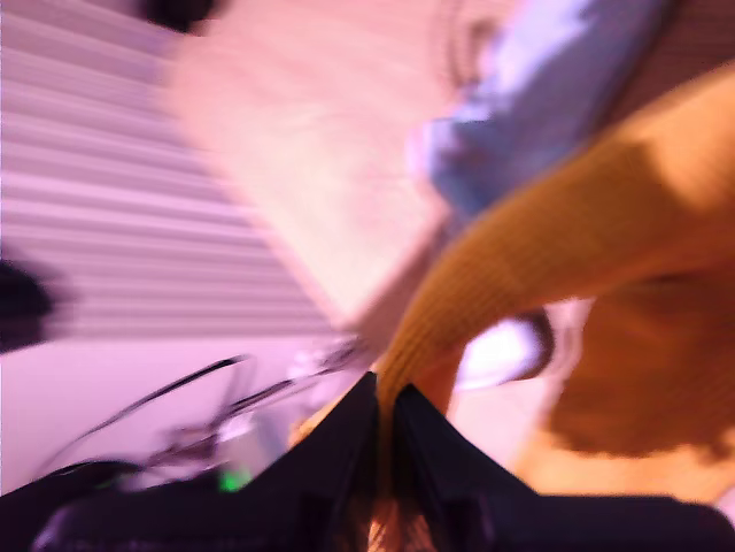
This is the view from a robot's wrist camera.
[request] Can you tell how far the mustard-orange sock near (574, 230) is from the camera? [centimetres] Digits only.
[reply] 14.3
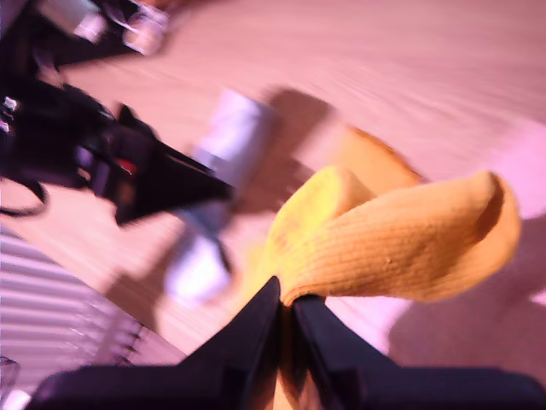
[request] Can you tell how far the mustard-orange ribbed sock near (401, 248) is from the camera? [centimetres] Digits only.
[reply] 11.7
